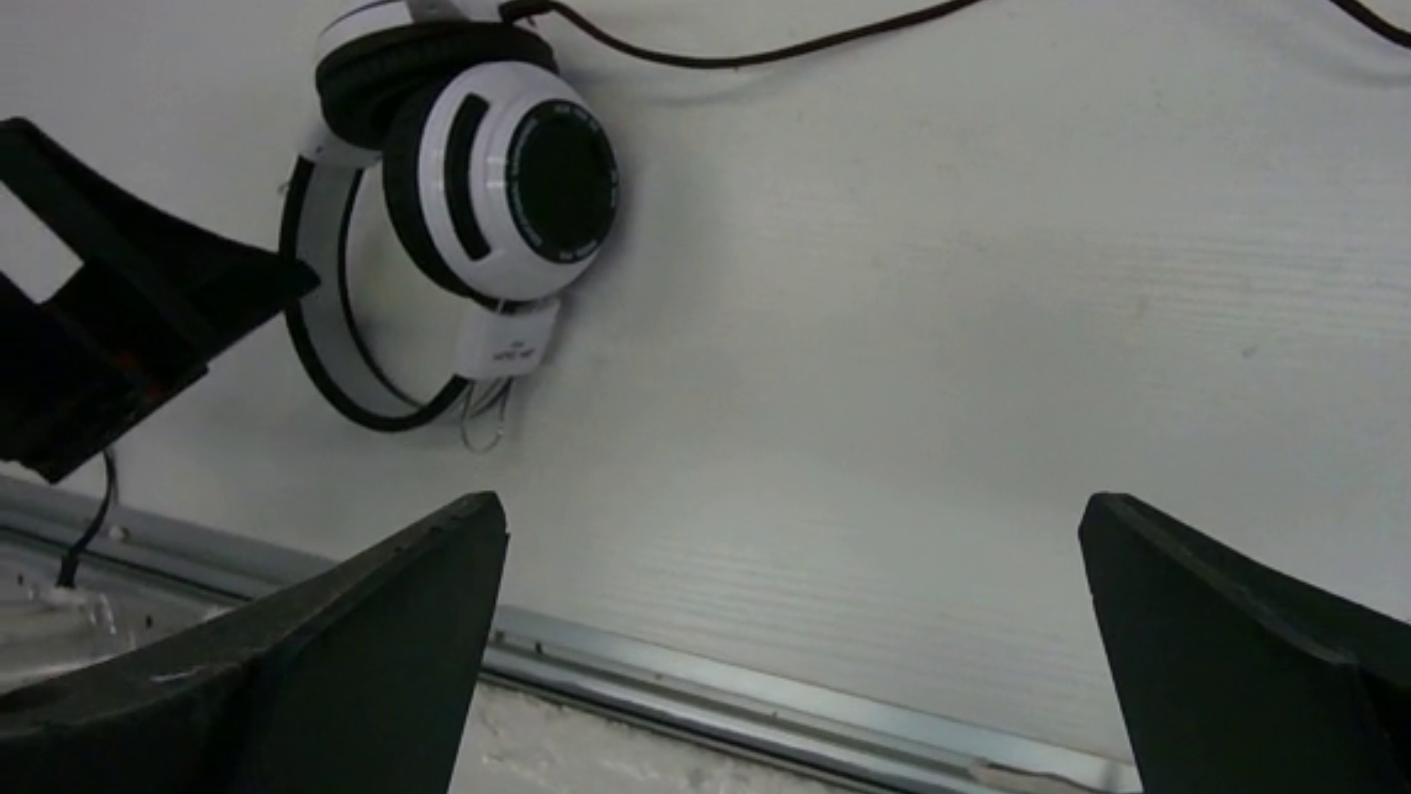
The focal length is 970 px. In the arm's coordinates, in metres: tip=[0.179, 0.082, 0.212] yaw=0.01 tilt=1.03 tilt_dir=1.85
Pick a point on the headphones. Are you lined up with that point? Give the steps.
Headphones: at (440, 94)
Where the gripper would land if it went straight down: (1046, 489)
Offset right in the picture ≈ -0.203 m
Offset up in the picture ≈ 0.150 m
Picture right, in the arm's axes = (cos(yaw), sin(yaw)) = (cos(0.01), sin(0.01)) = (1.000, 0.010)
Picture up, in the arm's axes = (-sin(yaw), cos(yaw)) = (-0.010, 1.000)
Move = offset right · picture right + offset up · picture up = -0.203 · (1.000, 0.010) + 0.150 · (-0.010, 1.000) = (-0.205, 0.148) m
New position = tip + move = (0.179, 0.082) + (-0.205, 0.148) = (-0.026, 0.230) m
Length of the move = √((-0.205)² + 0.148²) = 0.253 m
Lined up (within 0.02 m)? 0.253 ≥ 0.02, so no
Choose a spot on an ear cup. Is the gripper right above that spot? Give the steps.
Ear cup: at (371, 75)
Where the gripper would land if it went straight down: (1046, 489)
Offset right in the picture ≈ -0.238 m
Offset up in the picture ≈ 0.164 m
Picture right, in the arm's axes = (cos(yaw), sin(yaw)) = (cos(0.01), sin(0.01)) = (1.000, 0.010)
Picture up, in the arm's axes = (-sin(yaw), cos(yaw)) = (-0.010, 1.000)
Move = offset right · picture right + offset up · picture up = -0.238 · (1.000, 0.010) + 0.164 · (-0.010, 1.000) = (-0.240, 0.162) m
New position = tip + move = (0.179, 0.082) + (-0.240, 0.162) = (-0.061, 0.244) m
Length of the move = √((-0.240)² + 0.162²) = 0.290 m
Lined up (within 0.02 m)? 0.290 ≥ 0.02, so no
